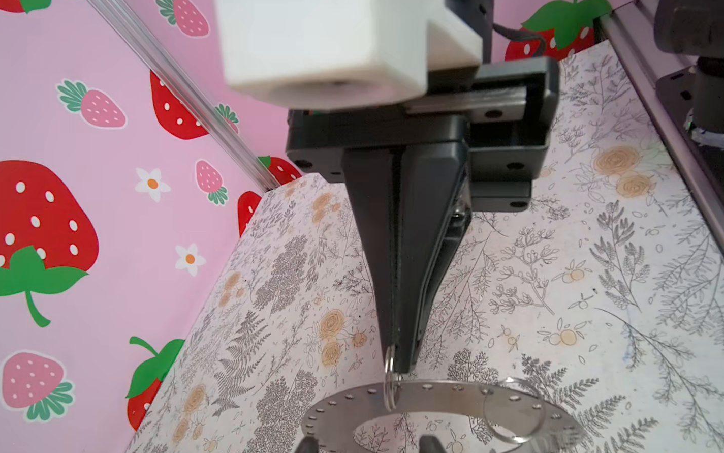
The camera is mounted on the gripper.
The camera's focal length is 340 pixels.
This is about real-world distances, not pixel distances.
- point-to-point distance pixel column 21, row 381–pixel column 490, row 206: 63 cm
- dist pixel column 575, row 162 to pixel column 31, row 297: 73 cm
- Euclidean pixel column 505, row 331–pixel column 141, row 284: 60 cm
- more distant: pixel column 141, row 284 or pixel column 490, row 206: Pixel column 141, row 284
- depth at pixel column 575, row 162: 38 cm
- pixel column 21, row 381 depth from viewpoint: 45 cm
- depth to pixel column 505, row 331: 30 cm
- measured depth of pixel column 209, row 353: 53 cm
